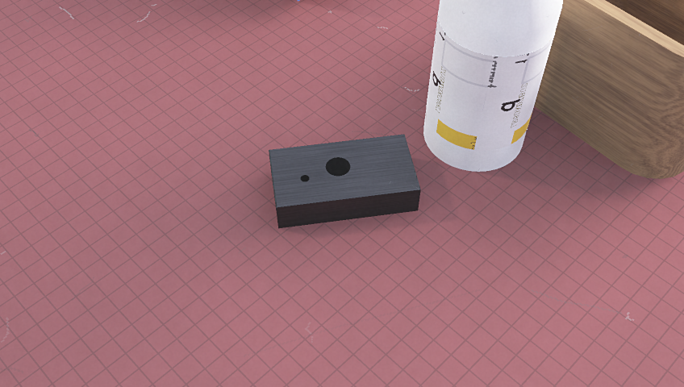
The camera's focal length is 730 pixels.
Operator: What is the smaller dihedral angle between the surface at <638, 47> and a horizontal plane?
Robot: About 90 degrees
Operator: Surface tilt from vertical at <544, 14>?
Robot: About 26 degrees
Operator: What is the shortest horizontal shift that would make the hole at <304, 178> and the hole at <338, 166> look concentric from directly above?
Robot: About 16 millimetres
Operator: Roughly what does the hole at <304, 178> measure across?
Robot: About 4 millimetres
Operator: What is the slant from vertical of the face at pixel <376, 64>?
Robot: About 90 degrees
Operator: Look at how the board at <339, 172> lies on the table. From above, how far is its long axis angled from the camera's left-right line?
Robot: About 9 degrees
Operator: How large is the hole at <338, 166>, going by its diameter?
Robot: About 11 millimetres
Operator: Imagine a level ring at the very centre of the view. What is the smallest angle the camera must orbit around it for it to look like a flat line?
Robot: About 51 degrees
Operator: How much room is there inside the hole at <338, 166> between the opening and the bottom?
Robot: About 9 millimetres
